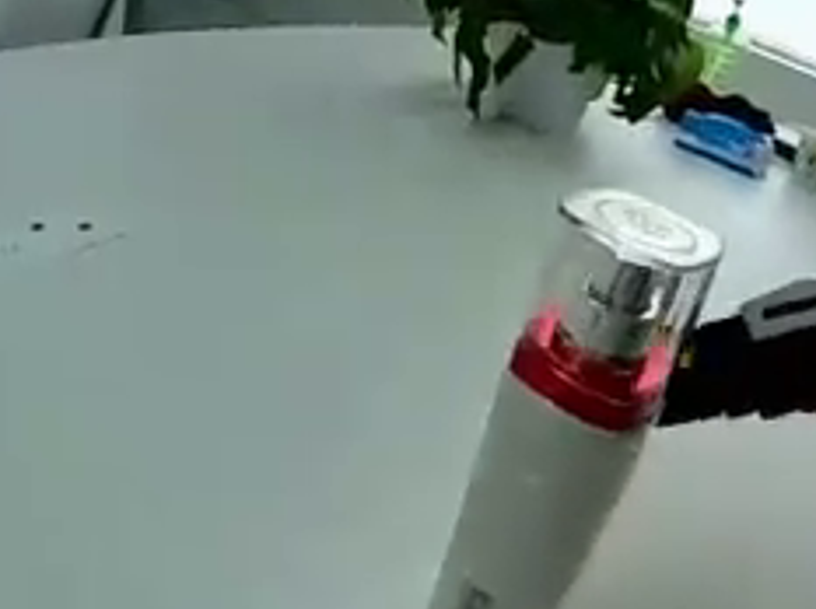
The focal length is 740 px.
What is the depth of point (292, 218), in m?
0.529
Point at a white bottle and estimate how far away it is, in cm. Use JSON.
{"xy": [625, 278], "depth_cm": 16.9}
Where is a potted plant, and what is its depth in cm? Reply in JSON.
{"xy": [565, 8], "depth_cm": 73.9}
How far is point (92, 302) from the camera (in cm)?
38.9
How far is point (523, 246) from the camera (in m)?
0.572
